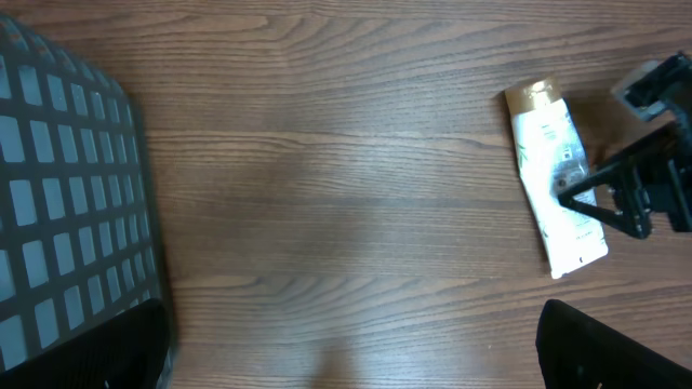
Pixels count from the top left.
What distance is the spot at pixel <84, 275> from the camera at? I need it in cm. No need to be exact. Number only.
24
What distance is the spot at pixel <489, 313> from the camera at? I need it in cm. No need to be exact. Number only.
40
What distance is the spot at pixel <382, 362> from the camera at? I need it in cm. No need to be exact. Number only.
41
